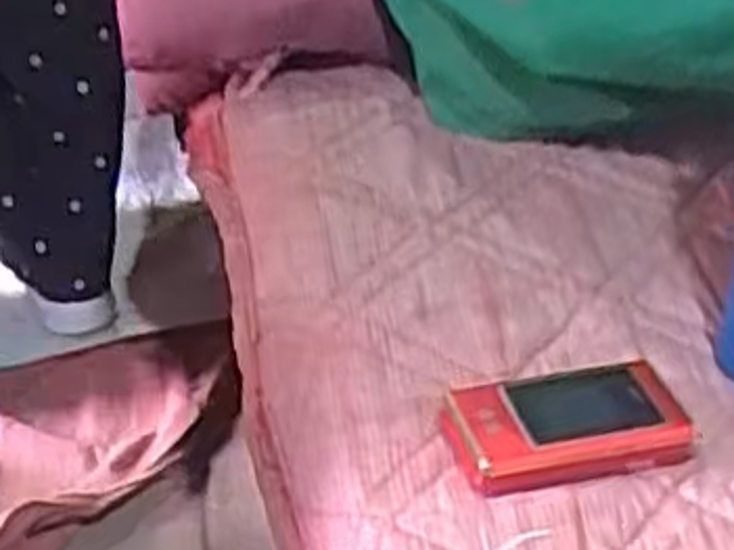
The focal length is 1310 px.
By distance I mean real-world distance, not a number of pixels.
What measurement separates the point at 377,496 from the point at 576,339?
147 millimetres

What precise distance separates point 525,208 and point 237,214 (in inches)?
6.46

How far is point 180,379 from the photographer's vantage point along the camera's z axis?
1.287 meters

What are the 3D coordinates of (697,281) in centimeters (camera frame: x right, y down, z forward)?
(17.5, 0.4, 69.8)

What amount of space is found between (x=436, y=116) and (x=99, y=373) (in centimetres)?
59.8

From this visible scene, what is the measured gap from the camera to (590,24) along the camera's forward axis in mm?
724

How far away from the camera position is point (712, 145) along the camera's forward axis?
760 mm

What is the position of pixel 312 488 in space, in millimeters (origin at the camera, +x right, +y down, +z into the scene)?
(-25, 98, 595)

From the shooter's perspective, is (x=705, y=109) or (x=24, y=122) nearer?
(x=705, y=109)

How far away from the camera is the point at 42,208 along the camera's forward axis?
4.224 ft

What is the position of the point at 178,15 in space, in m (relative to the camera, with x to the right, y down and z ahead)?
(-0.145, -0.200, 1.015)

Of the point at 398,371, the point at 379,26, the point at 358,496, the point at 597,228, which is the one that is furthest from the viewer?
the point at 379,26

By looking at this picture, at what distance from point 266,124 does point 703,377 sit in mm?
329

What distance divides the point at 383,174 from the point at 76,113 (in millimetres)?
558

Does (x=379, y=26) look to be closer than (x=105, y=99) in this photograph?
Yes

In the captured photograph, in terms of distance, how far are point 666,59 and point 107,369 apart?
0.764 meters

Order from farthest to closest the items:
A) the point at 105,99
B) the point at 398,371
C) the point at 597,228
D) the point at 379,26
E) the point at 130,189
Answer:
the point at 130,189, the point at 105,99, the point at 379,26, the point at 597,228, the point at 398,371

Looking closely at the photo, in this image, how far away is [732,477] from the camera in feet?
1.864

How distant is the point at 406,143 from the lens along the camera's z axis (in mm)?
795

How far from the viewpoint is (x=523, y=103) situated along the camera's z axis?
0.787 meters

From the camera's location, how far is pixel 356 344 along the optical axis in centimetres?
63.0

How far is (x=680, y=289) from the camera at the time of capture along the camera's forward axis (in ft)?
2.261

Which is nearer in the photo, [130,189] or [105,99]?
[105,99]
